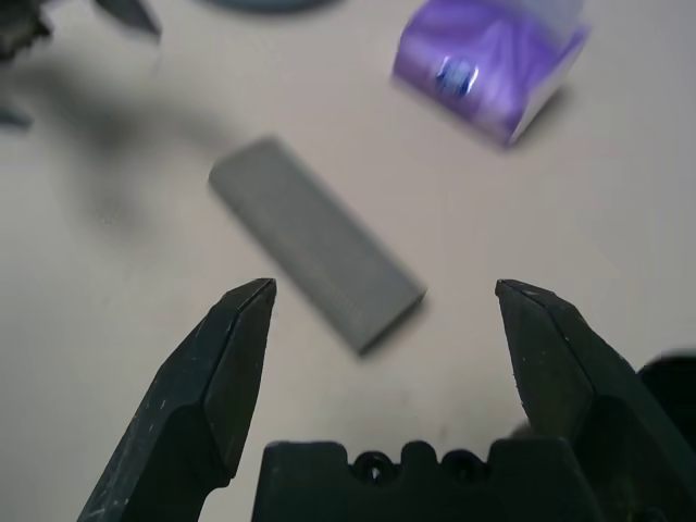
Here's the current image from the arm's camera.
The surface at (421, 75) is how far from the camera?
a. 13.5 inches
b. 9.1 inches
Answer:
a
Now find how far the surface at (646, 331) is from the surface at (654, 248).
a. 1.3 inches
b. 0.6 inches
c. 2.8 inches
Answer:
c
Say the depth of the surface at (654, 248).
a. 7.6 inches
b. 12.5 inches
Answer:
b
